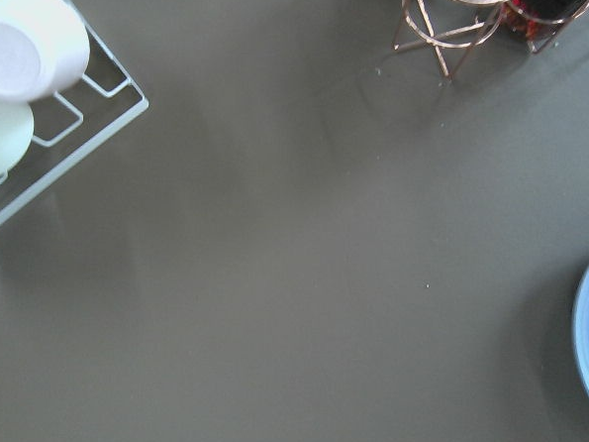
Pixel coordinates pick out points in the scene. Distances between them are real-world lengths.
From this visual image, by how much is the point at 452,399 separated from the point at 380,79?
0.290 metres

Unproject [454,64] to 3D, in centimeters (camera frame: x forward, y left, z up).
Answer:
(43.3, -15.0, 14.6)

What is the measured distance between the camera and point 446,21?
438mm

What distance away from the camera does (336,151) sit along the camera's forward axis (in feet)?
1.382

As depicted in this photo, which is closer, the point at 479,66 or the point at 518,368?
the point at 518,368

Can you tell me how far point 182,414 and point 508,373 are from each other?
10.91 inches

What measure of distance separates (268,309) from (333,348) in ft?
0.210

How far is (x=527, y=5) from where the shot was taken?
0.419 meters

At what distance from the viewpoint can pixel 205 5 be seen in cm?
44.1

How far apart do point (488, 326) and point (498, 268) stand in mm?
51

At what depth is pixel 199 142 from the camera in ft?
1.387

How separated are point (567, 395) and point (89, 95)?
1.638ft

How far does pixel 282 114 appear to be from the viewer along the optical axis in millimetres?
426

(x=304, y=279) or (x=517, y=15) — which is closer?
(x=304, y=279)

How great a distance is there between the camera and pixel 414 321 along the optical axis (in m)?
0.398

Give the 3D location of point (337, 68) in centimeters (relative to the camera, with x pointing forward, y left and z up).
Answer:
(43.2, -4.0, 14.3)

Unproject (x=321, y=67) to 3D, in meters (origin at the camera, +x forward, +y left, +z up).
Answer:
(0.432, -0.025, 0.144)

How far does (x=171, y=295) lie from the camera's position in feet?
1.322

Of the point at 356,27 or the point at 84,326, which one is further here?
the point at 356,27

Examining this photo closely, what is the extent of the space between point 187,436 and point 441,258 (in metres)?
0.264

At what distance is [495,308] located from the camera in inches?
15.74
